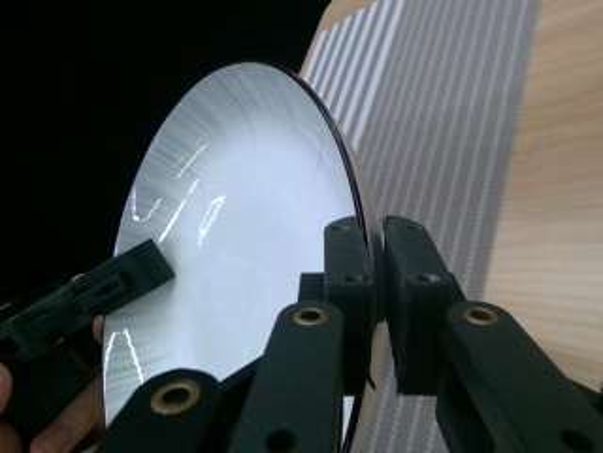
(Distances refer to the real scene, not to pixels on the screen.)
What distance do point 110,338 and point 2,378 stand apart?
0.047 metres

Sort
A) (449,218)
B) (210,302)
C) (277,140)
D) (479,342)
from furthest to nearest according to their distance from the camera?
(449,218) → (210,302) → (277,140) → (479,342)

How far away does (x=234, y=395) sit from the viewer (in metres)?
0.063

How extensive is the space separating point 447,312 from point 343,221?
0.045 meters

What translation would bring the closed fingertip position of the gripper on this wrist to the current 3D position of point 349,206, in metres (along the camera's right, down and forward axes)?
(-0.002, -0.013, 0.030)

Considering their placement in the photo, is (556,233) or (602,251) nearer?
(602,251)

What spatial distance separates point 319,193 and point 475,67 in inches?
8.70

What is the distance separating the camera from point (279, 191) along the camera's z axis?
0.591 ft

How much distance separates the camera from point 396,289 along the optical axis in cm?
8.1

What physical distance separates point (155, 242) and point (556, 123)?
243 mm

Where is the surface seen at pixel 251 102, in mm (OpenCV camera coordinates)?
(-21, -54, 181)

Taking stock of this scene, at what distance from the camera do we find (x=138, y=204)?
228 millimetres

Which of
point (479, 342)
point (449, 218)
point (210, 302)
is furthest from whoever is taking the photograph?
point (449, 218)

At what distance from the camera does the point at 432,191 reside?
0.289m

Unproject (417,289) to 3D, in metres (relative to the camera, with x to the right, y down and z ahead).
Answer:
(0.021, 0.012, 0.074)

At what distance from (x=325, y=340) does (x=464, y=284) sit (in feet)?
0.661

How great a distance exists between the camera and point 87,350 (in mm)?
237

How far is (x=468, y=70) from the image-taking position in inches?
12.22

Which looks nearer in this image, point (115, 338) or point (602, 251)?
point (602, 251)

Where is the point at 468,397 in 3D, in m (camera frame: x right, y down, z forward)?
(0.028, 0.028, 0.066)

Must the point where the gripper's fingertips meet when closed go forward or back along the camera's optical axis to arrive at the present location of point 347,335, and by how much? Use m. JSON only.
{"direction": "back", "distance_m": 0.034}

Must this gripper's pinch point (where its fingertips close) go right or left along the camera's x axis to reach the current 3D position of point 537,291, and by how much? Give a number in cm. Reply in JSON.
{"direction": "right", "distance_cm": 10.7}

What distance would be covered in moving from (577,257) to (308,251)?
142mm

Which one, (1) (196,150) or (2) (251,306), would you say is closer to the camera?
(2) (251,306)

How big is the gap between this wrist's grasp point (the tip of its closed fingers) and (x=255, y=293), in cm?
8.9

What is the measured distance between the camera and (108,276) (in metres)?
0.210

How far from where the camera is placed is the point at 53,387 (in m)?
0.224
